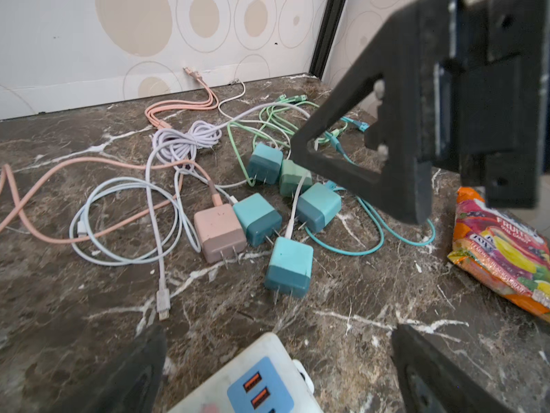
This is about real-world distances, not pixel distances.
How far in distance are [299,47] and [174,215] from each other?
0.528 metres

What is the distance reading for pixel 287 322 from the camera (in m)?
0.214

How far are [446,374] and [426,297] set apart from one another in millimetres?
231

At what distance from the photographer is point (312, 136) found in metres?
0.124

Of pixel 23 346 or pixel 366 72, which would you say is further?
pixel 23 346

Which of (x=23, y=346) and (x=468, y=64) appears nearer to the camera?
(x=468, y=64)

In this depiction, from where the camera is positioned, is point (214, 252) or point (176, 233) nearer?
point (214, 252)

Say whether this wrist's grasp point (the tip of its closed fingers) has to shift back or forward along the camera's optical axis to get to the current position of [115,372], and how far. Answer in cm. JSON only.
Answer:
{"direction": "back", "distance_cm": 2.6}

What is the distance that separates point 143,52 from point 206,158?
225 millimetres

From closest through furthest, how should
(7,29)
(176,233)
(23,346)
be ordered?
(23,346)
(176,233)
(7,29)

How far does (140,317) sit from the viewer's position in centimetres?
19.6

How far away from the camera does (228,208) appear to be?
0.807 ft

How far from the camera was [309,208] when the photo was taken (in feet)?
0.868

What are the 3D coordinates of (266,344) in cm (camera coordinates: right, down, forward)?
(-0.6, 9.7, 17.3)

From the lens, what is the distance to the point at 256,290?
0.747 feet

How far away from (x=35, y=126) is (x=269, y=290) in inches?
14.29

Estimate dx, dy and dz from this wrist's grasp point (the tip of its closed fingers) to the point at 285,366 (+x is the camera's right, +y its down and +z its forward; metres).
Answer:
(0.007, 0.057, 0.072)

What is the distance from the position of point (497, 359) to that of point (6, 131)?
1.996ft

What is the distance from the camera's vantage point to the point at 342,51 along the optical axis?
0.587m

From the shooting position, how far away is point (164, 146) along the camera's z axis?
0.278 metres

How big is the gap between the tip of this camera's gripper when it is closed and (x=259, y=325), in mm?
126

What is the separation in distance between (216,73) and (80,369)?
19.33 inches

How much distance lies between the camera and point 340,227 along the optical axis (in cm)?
29.6

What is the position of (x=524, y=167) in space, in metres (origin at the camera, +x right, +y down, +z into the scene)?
(0.079, -0.011, 0.071)

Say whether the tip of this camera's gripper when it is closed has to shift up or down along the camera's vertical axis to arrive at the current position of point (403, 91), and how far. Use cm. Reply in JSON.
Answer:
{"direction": "up", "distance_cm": 8.6}

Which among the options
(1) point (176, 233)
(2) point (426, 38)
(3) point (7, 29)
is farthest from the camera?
(3) point (7, 29)

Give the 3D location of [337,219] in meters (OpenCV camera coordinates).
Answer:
(0.083, 0.016, 0.304)
